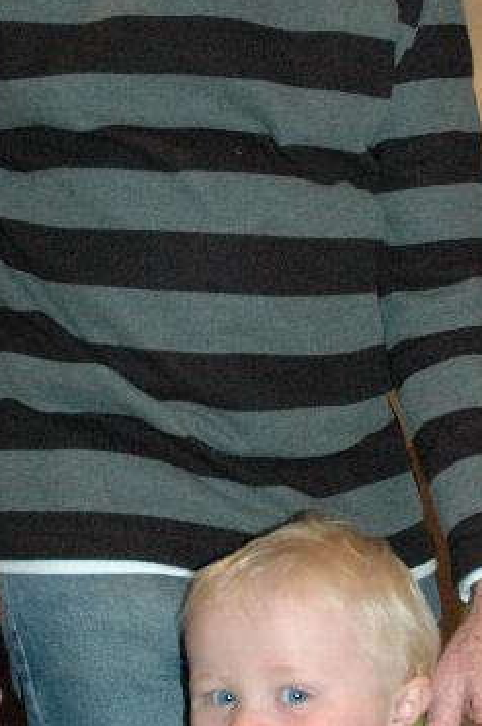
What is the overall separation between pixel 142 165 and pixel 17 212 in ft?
0.34

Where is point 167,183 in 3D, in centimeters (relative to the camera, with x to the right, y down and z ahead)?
(-5, -13, 106)

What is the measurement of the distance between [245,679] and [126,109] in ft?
1.35

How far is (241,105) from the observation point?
3.58 ft

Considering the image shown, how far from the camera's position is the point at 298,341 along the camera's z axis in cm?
109

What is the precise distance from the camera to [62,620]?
102 centimetres

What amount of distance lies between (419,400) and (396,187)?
0.56 ft

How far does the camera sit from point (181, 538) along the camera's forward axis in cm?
103

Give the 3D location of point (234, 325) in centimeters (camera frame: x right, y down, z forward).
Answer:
(0, -3, 106)

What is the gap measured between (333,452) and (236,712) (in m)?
0.21

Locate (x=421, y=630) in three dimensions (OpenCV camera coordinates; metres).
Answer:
(0.13, 0.19, 1.08)

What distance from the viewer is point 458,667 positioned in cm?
101

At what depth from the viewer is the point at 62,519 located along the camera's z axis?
103 cm

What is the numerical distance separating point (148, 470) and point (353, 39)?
37cm

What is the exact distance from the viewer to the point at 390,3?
1156mm

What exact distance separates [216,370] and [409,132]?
272mm

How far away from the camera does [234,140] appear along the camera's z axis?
1088 mm

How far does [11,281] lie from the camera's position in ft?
3.58
